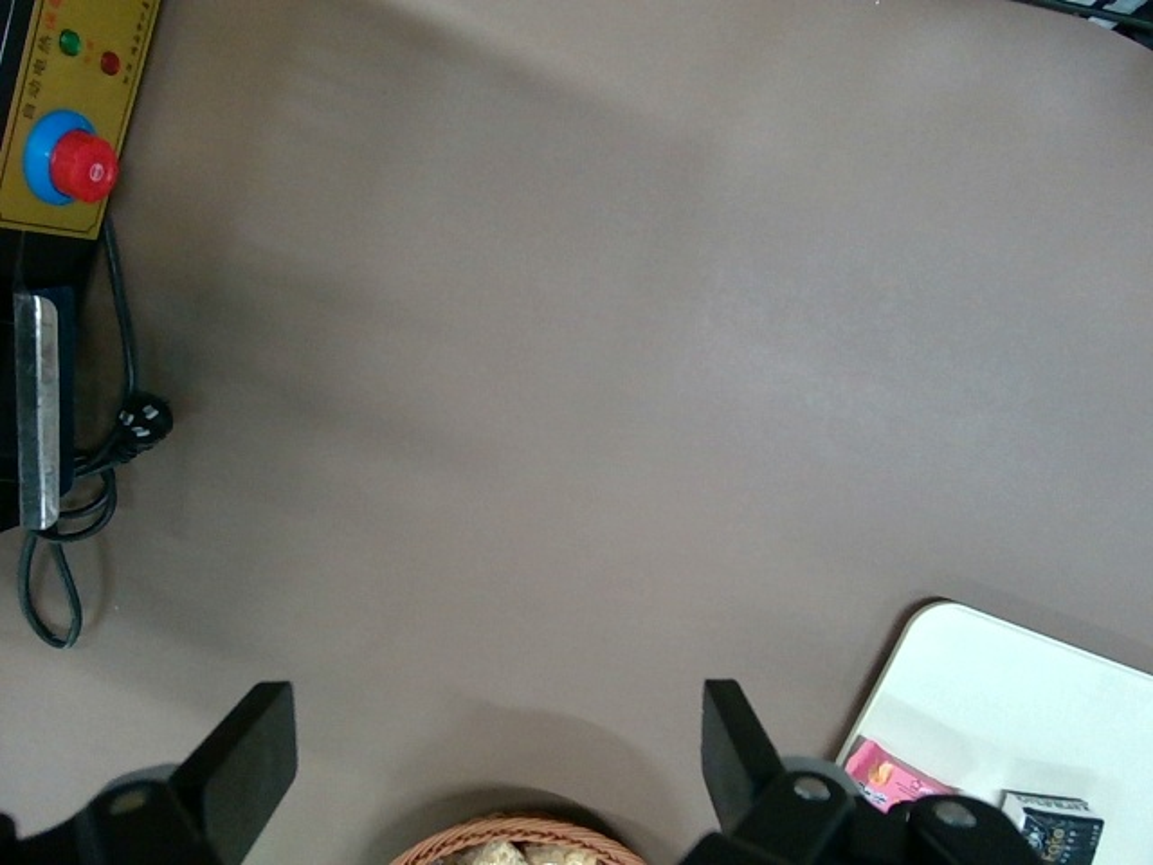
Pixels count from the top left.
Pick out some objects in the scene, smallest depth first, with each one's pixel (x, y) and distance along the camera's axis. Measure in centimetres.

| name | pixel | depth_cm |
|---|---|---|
| yellow control box | [85, 58] | 44.0 |
| wicker basket | [492, 828] | 53.8 |
| pink packet | [885, 781] | 54.2 |
| white tray | [984, 705] | 54.5 |

